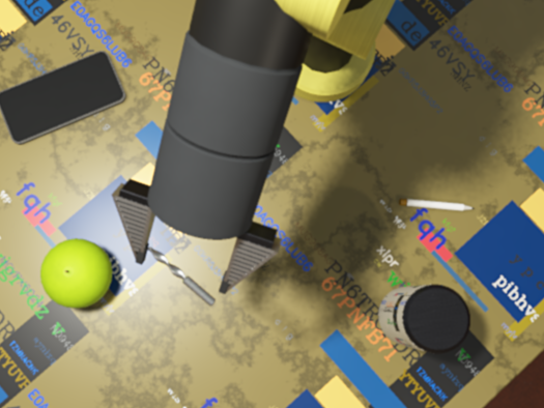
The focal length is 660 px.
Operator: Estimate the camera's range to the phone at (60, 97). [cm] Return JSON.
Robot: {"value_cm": 76.8}
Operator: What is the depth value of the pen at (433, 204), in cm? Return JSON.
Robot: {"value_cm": 76.9}
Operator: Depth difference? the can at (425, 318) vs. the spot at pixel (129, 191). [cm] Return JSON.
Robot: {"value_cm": 20.2}
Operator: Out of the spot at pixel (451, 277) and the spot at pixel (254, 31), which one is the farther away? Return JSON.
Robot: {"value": "spot at pixel (451, 277)"}
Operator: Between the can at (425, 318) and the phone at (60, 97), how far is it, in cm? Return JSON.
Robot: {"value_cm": 47.8}
